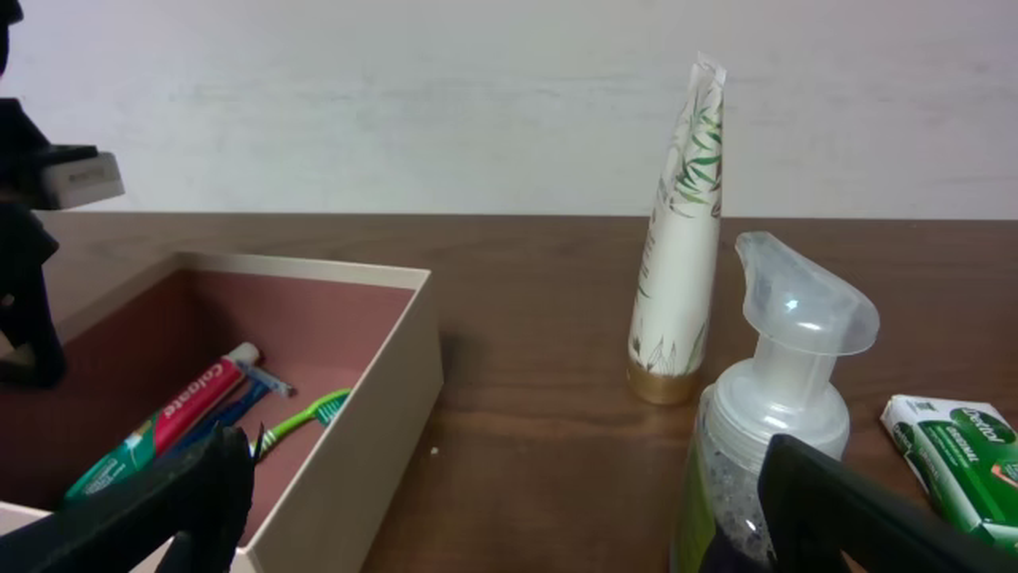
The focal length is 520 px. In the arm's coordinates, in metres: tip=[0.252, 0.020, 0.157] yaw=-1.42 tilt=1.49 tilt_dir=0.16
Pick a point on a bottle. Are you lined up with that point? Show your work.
Bottle: at (772, 397)
Where the gripper would land if lowered straight down: below the picture
Offset right in the picture ≈ 0.081 m
Offset up in the picture ≈ 0.059 m
Picture right, in the arm's axes = (cos(yaw), sin(yaw)) = (cos(-1.42), sin(-1.42)) = (0.150, -0.989)
Picture up, in the arm's axes = (-sin(yaw), cos(yaw)) = (0.989, 0.150)
Move = offset right × picture right + offset up × picture up = 0.081 × (0.150, -0.989) + 0.059 × (0.989, 0.150) = (0.071, -0.071) m
Goal = tip + move = (0.252, 0.020) + (0.071, -0.071) = (0.323, -0.051) m
Length of the move = √(0.071² + (-0.071)²) = 0.100 m
Lined up (within 0.02 m)? 0.100 ≥ 0.02, so no
